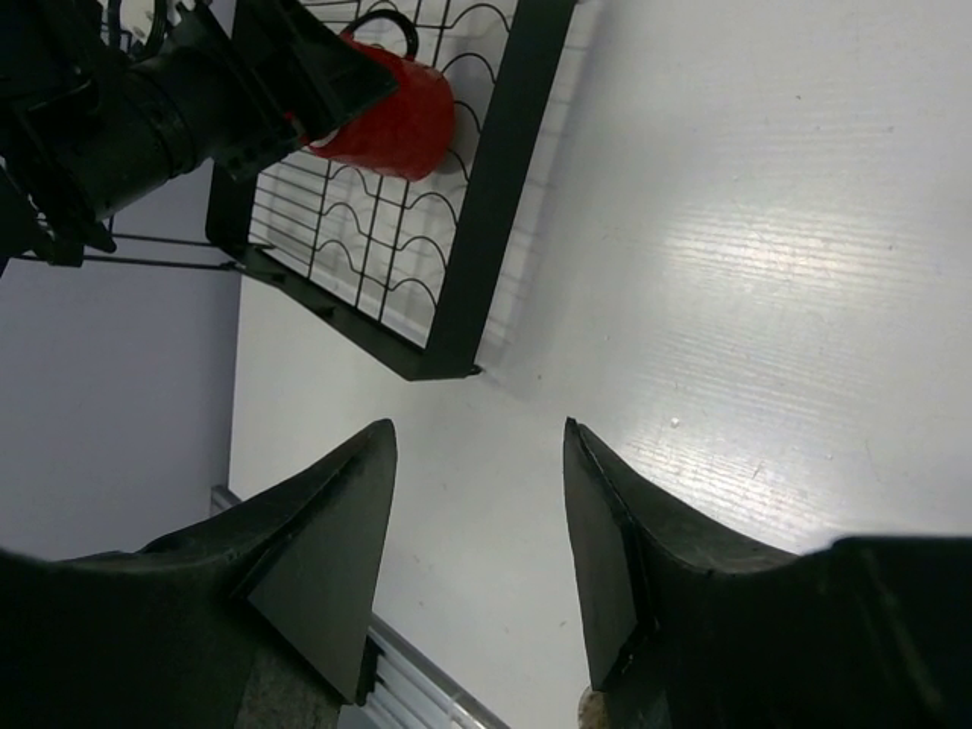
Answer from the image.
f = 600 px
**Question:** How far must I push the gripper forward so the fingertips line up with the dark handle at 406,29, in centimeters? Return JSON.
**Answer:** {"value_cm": 43.2}

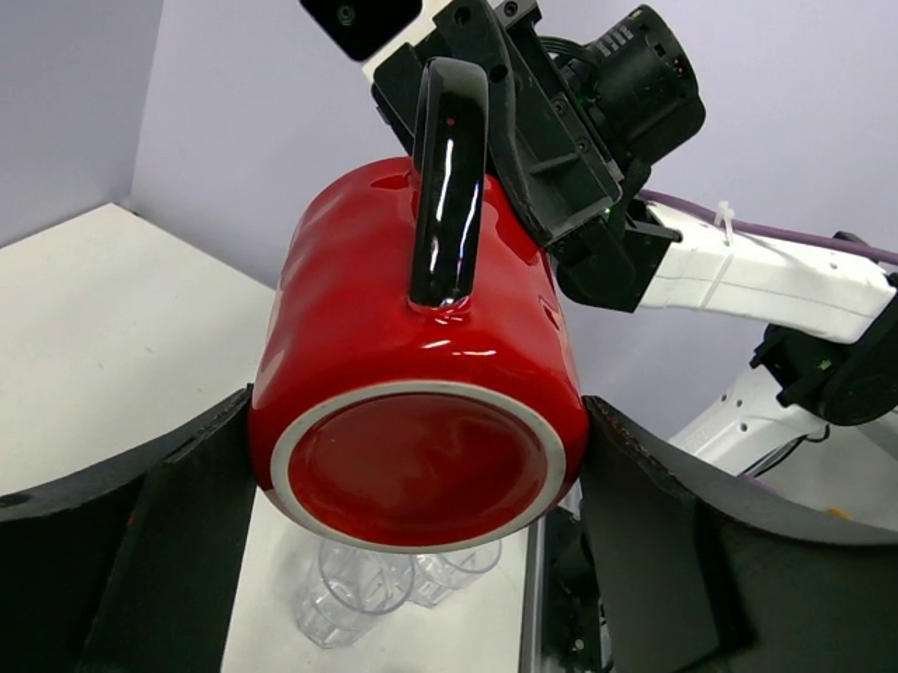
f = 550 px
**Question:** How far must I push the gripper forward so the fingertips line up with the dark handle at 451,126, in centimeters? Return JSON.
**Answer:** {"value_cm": 2.1}

